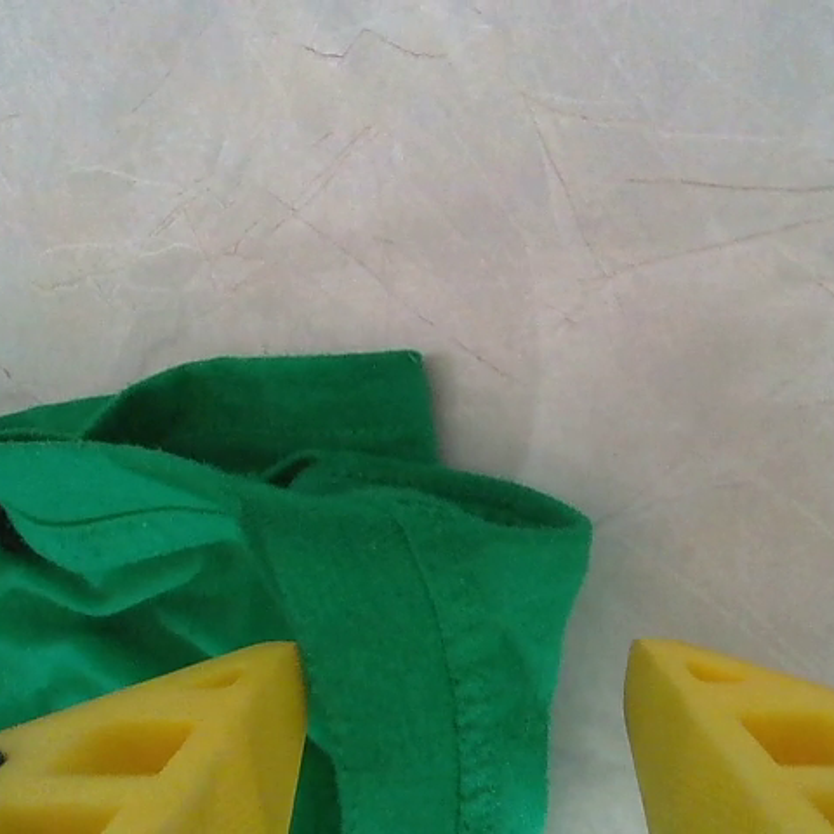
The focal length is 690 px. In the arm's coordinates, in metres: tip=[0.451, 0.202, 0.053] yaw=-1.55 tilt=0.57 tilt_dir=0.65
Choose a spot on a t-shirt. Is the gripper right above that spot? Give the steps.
T-shirt: pixel (115, 575)
Going straight down, the gripper lands at: (463, 676)
Error right in the image ≈ -0.073 m
Error up in the image ≈ 0.007 m
Image right, in the arm's axes = (cos(yaw), sin(yaw)) = (cos(-1.55), sin(-1.55)) = (0.021, -1.000)
Image up, in the arm's axes = (-sin(yaw), cos(yaw)) = (1.000, 0.021)
Move = error right · image right + error up · image up = -0.073 · (0.021, -1.000) + 0.007 · (1.000, 0.021) = (0.005, 0.073) m
Target = tip + move = (0.451, 0.202) + (0.005, 0.073) = (0.456, 0.275) m
Distance to move = √(0.005² + 0.073²) = 0.073 m
Lined up (within 0.02 m)? 0.073 ≥ 0.02, so no
